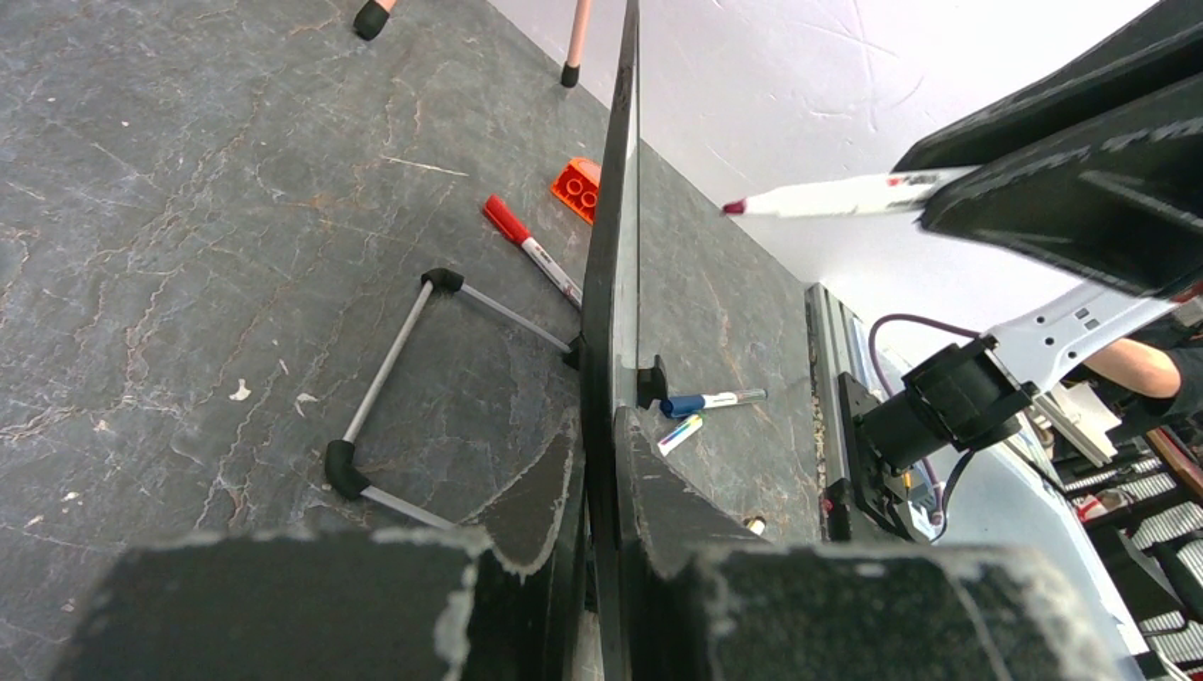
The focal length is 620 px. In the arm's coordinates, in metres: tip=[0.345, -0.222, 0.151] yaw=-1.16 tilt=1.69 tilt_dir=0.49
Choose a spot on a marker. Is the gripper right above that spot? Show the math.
Marker: pixel (683, 405)
Spot straight below the gripper: (390, 628)
Error right in the picture ≈ 0.161 m
Error up in the picture ≈ 0.191 m
Picture right, in the arm's axes = (cos(yaw), sin(yaw)) = (cos(-1.16), sin(-1.16)) = (0.399, -0.917)
Picture up, in the arm's axes = (-sin(yaw), cos(yaw)) = (0.917, 0.399)
Move = error right × picture right + error up × picture up = 0.161 × (0.399, -0.917) + 0.191 × (0.917, 0.399) = (0.239, -0.071) m
Goal = tip + move = (0.345, -0.222) + (0.239, -0.071) = (0.584, -0.293) m
Length of the move = √(0.239² + (-0.071)²) = 0.249 m
Lined up (within 0.02 m)? 0.249 ≥ 0.02, so no
